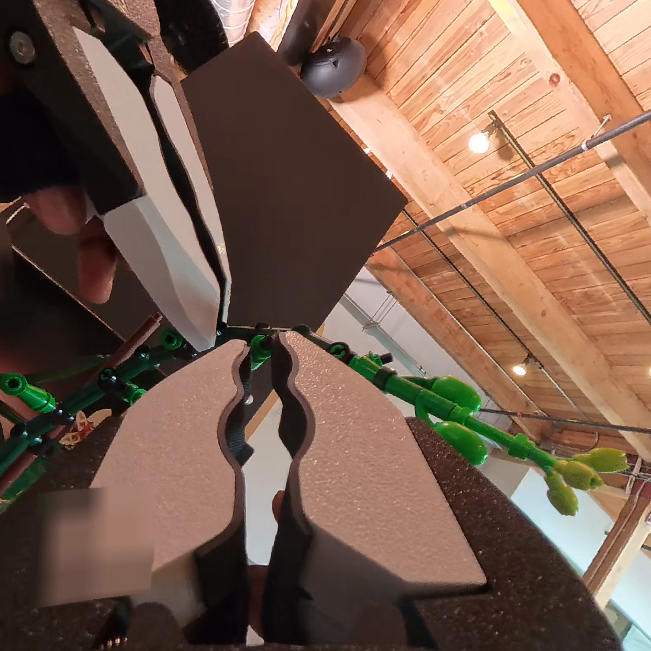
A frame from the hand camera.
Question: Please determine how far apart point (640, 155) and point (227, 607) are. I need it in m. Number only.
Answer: 3.10

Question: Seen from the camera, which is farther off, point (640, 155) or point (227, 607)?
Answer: point (640, 155)

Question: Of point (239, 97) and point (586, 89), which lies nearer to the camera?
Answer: point (239, 97)

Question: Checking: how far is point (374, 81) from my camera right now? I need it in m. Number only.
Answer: 3.47

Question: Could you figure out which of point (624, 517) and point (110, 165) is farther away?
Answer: point (624, 517)

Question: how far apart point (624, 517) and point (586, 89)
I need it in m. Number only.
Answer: 3.80

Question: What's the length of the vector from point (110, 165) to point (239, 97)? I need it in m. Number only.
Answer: 0.48

